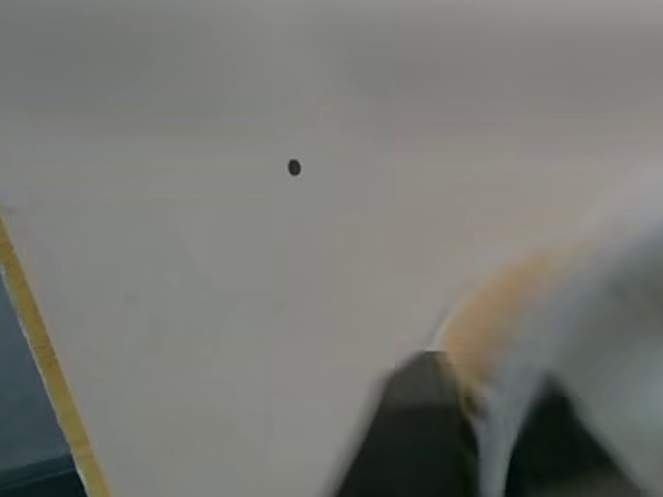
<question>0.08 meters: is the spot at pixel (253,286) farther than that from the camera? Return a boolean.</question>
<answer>True</answer>
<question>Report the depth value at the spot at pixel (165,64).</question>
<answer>0.14 meters</answer>
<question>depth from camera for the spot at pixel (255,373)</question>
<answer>0.15 meters</answer>
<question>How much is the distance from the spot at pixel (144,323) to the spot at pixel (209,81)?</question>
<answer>0.05 meters</answer>
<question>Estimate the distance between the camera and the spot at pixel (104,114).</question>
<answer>0.15 meters</answer>
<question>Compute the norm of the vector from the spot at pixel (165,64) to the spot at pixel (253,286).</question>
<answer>0.04 meters</answer>
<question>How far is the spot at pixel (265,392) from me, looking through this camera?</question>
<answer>0.15 meters</answer>
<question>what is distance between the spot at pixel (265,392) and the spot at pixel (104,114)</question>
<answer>0.06 meters</answer>
